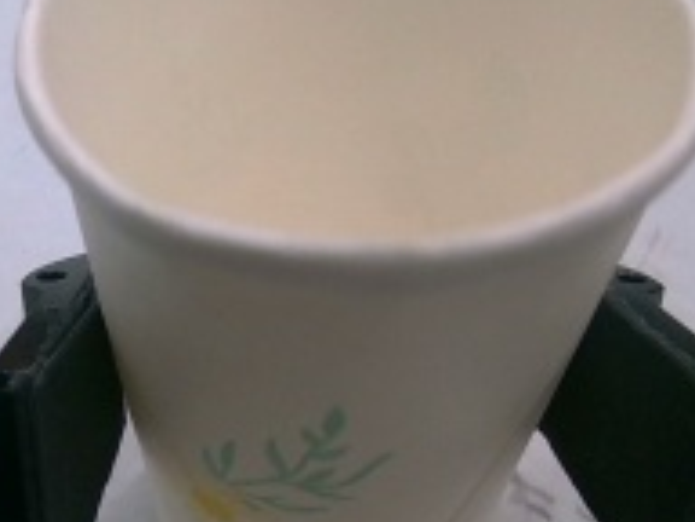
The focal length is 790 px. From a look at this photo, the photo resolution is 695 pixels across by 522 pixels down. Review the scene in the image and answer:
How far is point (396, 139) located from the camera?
4.02 inches

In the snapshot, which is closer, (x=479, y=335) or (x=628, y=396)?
(x=479, y=335)

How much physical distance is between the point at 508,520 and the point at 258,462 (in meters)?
0.073

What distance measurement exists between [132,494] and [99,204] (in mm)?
77

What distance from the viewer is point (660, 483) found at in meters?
0.077

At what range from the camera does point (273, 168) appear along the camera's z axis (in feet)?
0.339

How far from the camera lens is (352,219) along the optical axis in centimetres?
11.0

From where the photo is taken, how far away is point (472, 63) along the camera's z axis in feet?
0.305

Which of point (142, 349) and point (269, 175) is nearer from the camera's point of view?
point (142, 349)

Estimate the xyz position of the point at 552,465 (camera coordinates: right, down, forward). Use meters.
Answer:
(0.035, 0.035, 0.138)

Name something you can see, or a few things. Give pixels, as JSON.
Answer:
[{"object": "cup", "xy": [363, 233]}]

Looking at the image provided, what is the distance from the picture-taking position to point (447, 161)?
99mm

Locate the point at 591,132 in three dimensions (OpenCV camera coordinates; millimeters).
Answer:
(23, -12, 80)

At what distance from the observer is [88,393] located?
8.1cm

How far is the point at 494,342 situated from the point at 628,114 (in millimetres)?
27

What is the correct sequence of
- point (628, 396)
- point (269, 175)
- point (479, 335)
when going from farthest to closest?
point (269, 175) > point (628, 396) > point (479, 335)

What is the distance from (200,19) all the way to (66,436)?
48 millimetres

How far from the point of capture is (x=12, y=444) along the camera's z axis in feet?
0.224
